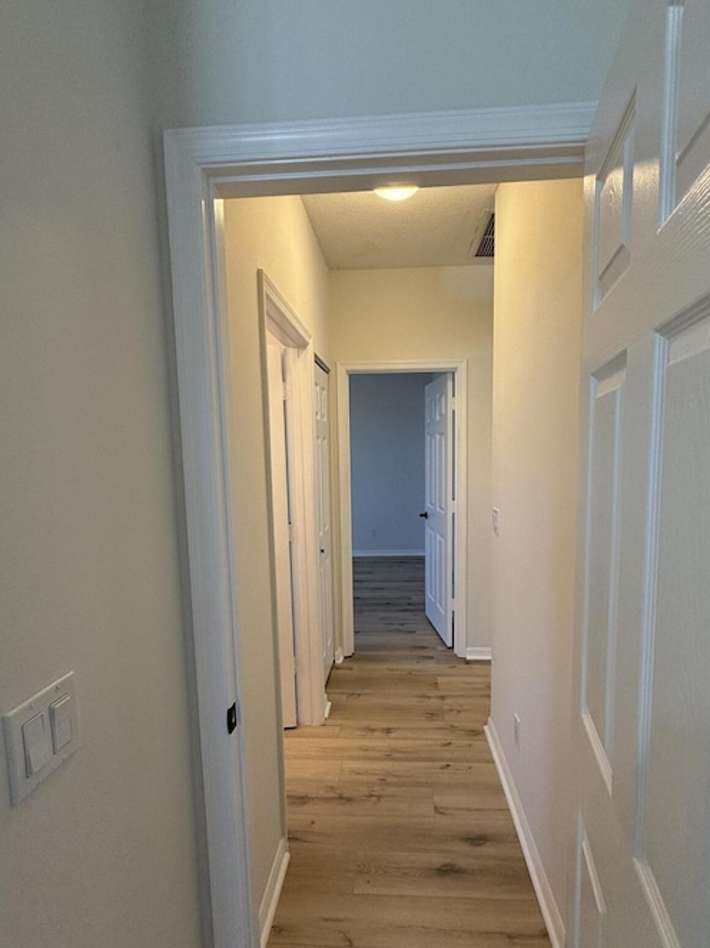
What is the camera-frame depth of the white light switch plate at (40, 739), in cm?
69.5
